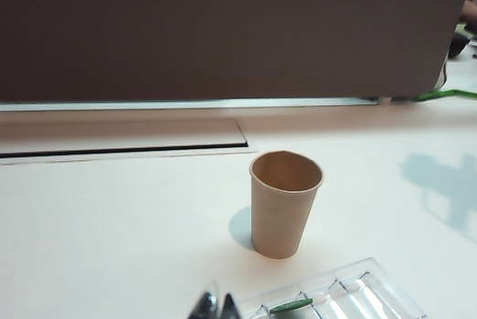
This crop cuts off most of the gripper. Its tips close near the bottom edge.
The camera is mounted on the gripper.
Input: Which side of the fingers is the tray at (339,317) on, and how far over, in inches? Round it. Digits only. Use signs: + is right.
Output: 3
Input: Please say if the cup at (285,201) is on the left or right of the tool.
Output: right
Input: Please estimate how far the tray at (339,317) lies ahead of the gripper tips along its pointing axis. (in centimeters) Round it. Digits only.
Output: 19
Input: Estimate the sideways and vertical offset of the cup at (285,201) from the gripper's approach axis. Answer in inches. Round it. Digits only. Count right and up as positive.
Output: 1, -6
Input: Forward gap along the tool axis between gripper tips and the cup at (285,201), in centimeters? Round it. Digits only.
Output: 24
